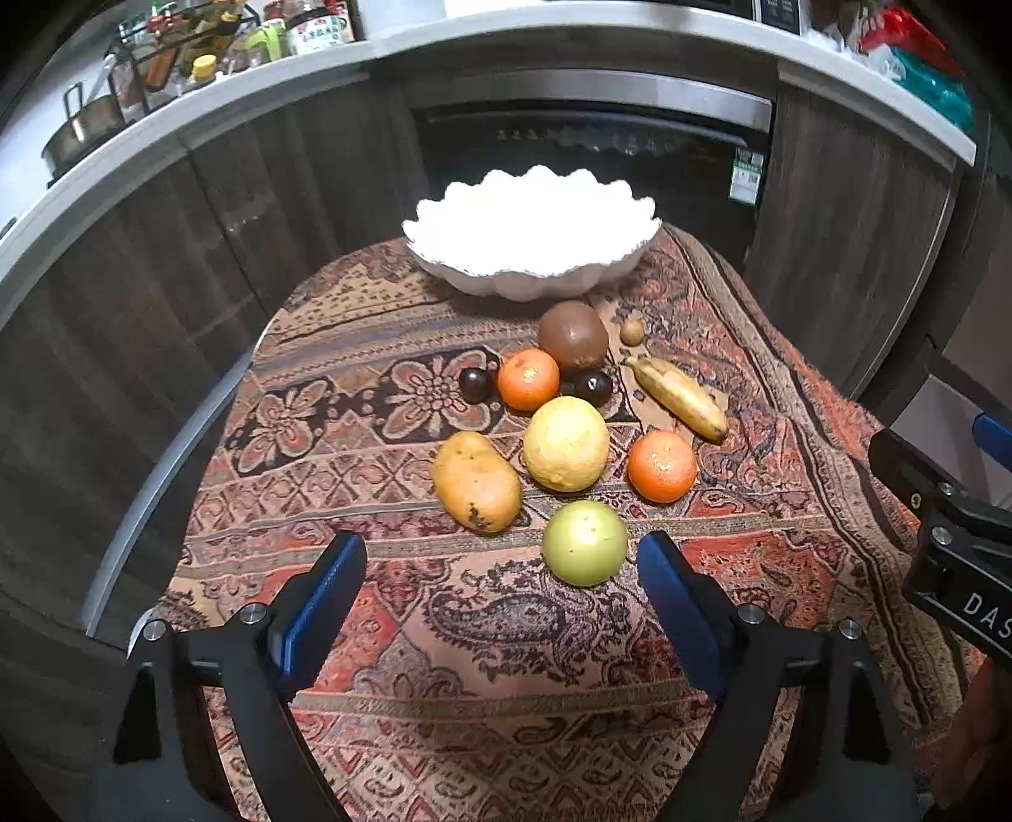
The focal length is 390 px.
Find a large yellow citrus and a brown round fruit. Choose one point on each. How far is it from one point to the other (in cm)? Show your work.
Large yellow citrus: at (567, 432), depth: about 22.5 cm
Brown round fruit: at (570, 329), depth: about 28.8 cm
Offset across the image: about 7.9 cm
Depth offset = 28.8 - 22.5 = 6.3 cm
Total distance = sqrt(offset across the image^2 + depth offset^2) = sqrt(7.9^2 + 6.3^2) = 10.1 cm
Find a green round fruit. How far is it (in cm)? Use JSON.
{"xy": [585, 540], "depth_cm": 19.1}
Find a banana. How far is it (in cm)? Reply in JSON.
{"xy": [662, 380], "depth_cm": 27.4}
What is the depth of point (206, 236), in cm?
35.3
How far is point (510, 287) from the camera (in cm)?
32.4
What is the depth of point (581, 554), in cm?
19.1
